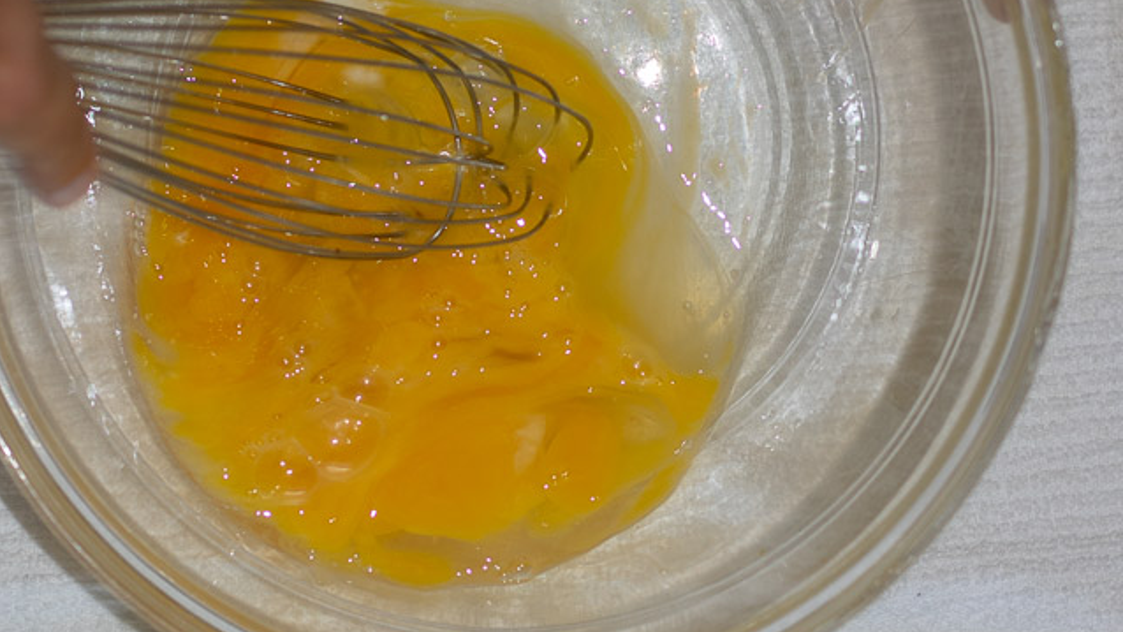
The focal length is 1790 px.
the metal whisk at x=315, y=120 est. width (inches)	2.2
the metal whisk at x=315, y=120 range from camera (inches)	16.0
